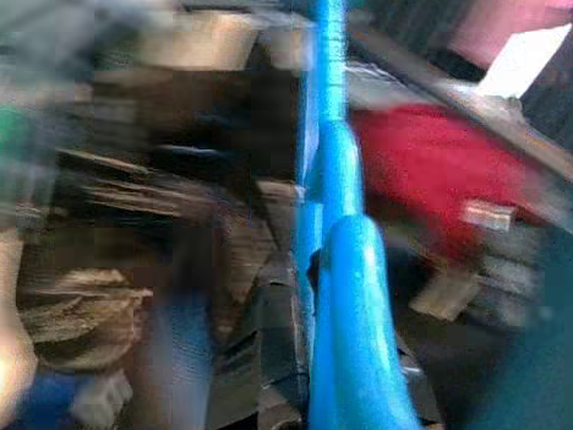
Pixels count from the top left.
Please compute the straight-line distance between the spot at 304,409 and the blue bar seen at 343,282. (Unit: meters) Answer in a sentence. The actual distance between the spot at 304,409 and the blue bar seen at 343,282 is close to 0.020m.
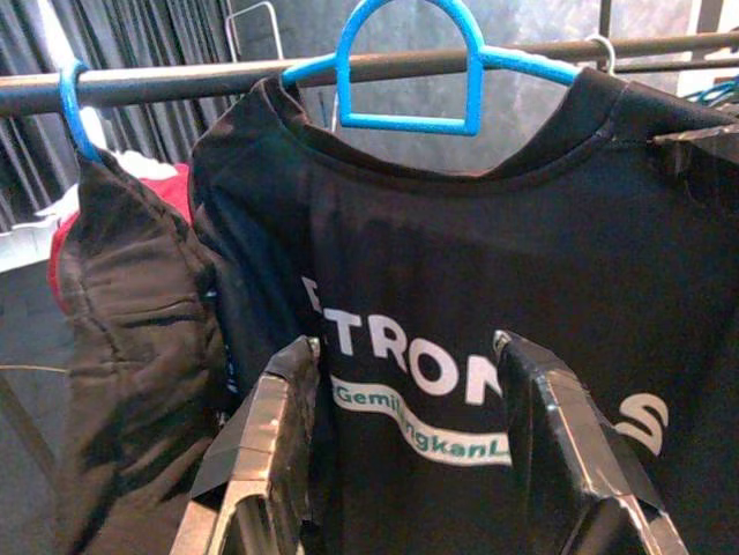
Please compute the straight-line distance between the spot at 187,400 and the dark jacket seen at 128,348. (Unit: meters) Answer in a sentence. The actual distance between the spot at 187,400 and the dark jacket seen at 128,348 is close to 0.038m.
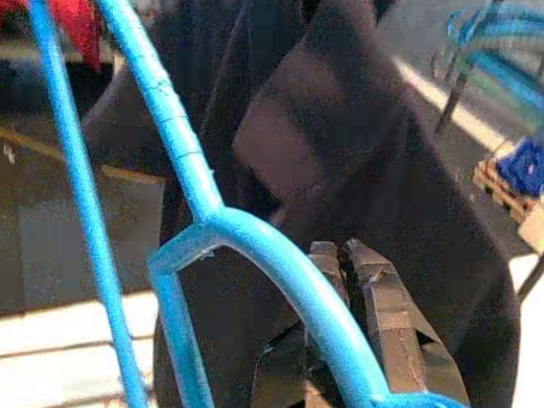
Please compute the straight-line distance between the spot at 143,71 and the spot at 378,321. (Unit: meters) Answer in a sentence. The actual distance between the spot at 143,71 and the spot at 378,321 is close to 0.076m.
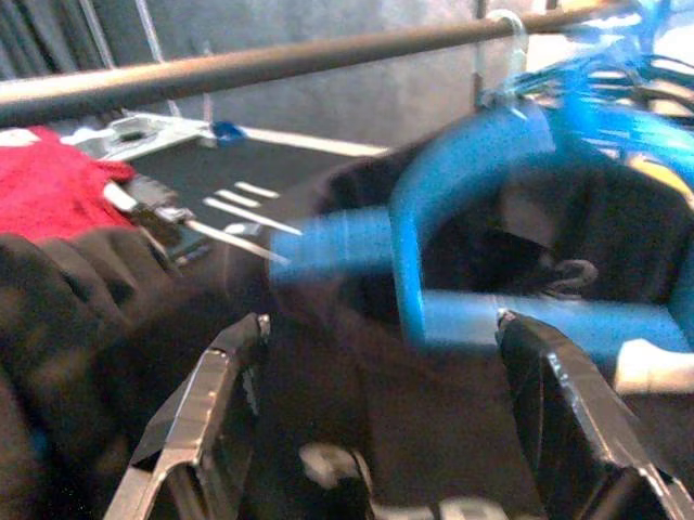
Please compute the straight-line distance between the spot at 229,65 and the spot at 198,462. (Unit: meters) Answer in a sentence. The actual distance between the spot at 229,65 and the spot at 198,462 is close to 0.227m.
